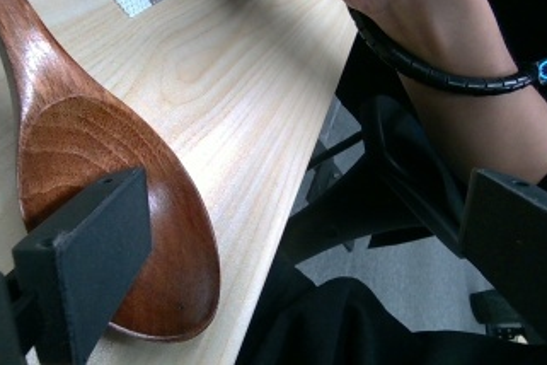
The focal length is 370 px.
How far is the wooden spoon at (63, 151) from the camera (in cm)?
7.7
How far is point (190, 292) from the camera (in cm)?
9.0
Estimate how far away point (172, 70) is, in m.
0.137
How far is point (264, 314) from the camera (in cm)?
23.7
